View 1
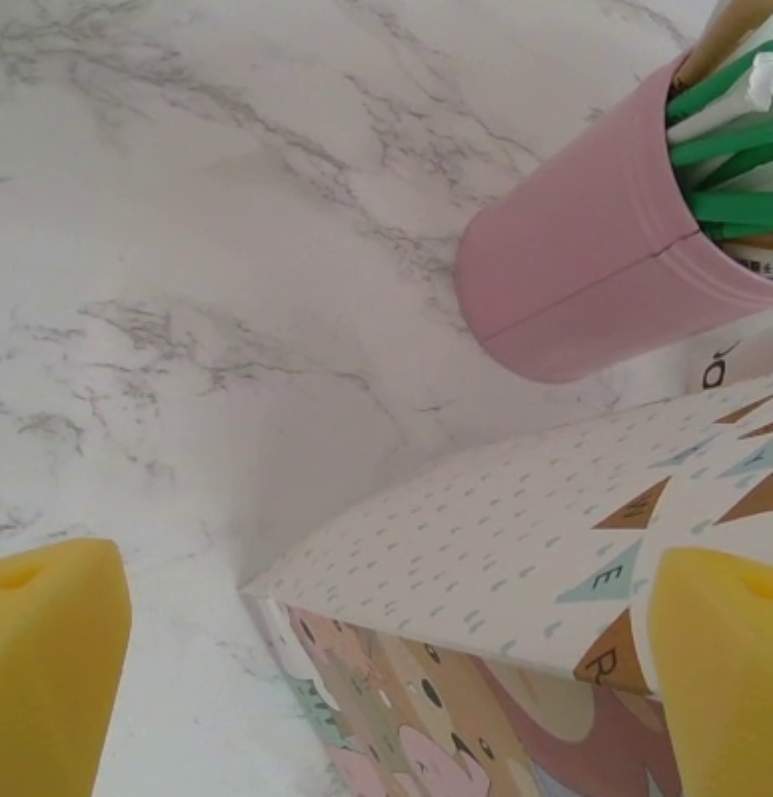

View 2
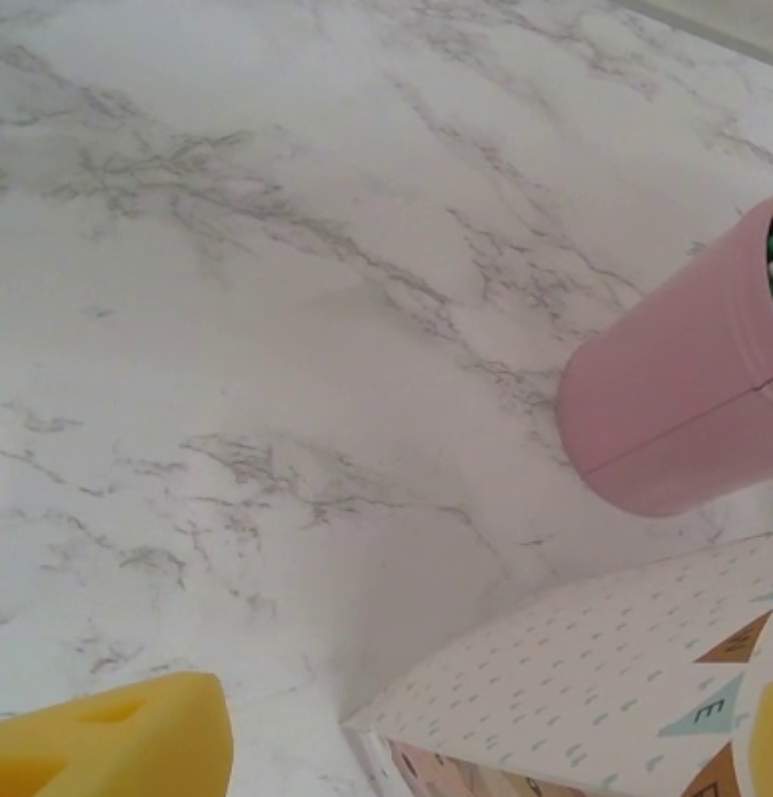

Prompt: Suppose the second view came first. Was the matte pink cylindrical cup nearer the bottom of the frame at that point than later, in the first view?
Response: yes

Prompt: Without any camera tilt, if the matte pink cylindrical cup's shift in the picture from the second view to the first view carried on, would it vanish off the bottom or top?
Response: top

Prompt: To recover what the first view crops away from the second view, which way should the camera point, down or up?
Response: up

